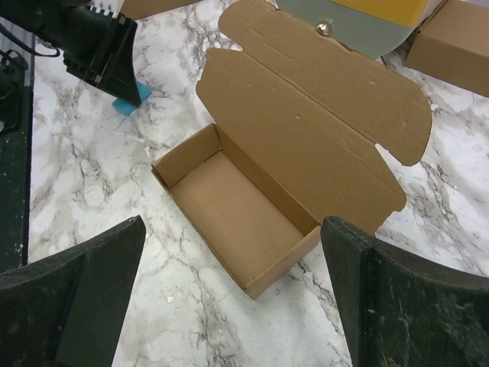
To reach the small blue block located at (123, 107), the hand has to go left.
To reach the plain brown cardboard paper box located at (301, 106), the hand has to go right.
